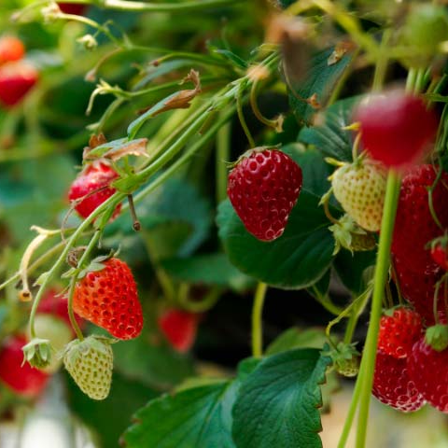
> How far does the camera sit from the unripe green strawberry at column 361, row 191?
It's about 0.454 m away.
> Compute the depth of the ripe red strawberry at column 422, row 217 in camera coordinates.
Approximately 0.458 m.
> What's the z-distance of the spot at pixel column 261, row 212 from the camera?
Roughly 0.497 m from the viewpoint.
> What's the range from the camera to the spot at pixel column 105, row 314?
0.498 m or so.
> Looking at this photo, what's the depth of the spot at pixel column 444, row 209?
It's 0.461 m away.
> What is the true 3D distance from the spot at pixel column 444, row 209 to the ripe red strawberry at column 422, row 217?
Approximately 0.010 m.
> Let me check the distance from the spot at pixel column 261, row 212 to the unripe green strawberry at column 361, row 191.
roughly 0.056 m
